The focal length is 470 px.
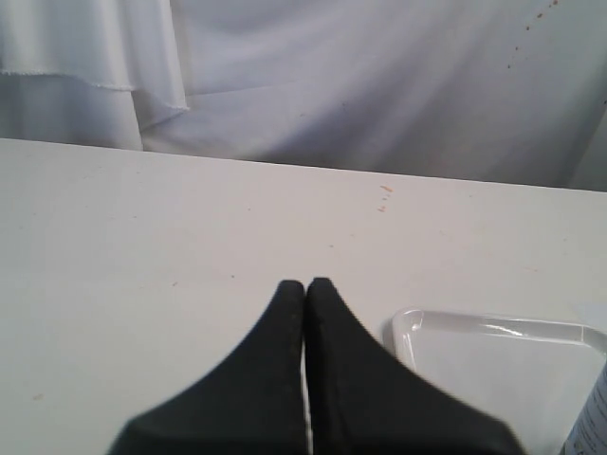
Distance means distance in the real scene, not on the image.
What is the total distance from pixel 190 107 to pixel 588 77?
0.683m

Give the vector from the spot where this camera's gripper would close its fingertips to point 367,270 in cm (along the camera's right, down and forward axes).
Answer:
(6.5, 3.4, 35.8)

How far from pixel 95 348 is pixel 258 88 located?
55.9 centimetres

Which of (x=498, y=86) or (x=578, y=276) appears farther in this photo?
(x=498, y=86)

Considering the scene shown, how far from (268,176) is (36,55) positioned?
452 mm

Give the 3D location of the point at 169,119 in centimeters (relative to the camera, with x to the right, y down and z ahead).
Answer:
(-24.6, -16.0, 86.7)

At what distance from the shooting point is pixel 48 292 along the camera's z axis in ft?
1.375

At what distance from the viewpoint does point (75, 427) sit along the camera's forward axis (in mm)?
306

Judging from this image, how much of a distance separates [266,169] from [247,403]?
0.628 metres

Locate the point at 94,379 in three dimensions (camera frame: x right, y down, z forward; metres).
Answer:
(-0.150, 0.125, 0.340)

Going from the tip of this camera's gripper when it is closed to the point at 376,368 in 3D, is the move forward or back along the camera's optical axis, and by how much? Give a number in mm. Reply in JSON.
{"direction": "back", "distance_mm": 44}

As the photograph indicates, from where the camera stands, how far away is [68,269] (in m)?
0.449

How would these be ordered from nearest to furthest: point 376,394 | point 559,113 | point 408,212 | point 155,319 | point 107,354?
point 376,394
point 107,354
point 155,319
point 408,212
point 559,113

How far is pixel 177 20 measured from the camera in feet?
2.569

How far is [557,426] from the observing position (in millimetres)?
330

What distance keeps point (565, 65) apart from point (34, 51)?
869mm

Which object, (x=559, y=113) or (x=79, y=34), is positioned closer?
(x=79, y=34)

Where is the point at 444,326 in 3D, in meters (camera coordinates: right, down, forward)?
(0.124, 0.105, 0.410)

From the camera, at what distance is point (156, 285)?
43.6 cm

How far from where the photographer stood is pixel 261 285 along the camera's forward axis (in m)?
0.445

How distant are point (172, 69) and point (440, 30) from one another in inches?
17.61

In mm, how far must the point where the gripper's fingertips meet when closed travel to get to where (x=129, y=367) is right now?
280

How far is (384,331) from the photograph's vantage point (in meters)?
0.401

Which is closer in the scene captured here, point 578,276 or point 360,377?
point 360,377

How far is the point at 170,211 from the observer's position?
1.825 ft

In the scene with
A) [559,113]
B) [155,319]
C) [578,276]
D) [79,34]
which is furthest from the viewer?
[559,113]

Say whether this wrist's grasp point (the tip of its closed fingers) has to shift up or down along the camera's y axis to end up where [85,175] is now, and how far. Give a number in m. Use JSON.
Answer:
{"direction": "up", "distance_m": 0.073}
